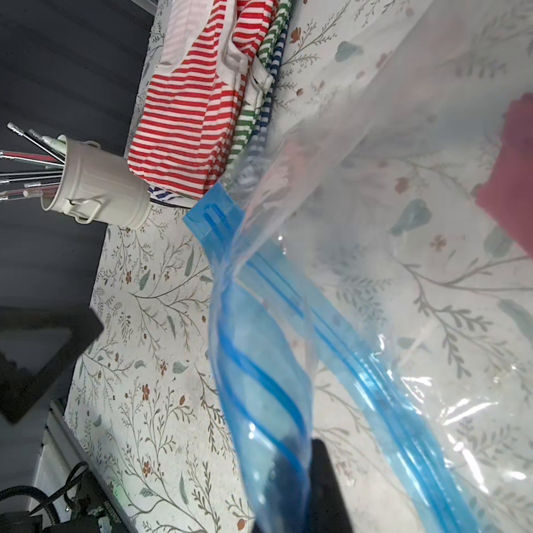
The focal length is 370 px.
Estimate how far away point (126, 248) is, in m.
0.558
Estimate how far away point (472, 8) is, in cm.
25.2
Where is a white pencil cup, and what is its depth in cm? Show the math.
Location: (103, 192)
Opposite edges: (88, 223), (113, 155)
Apparent size = √((113 − 88)² + (223 − 155)²) = 72 px
True size ≈ 8.9 cm
Depth = focal length × true size / apparent size = 370 × 8.9 / 72 = 45.7 cm
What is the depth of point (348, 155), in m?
0.301
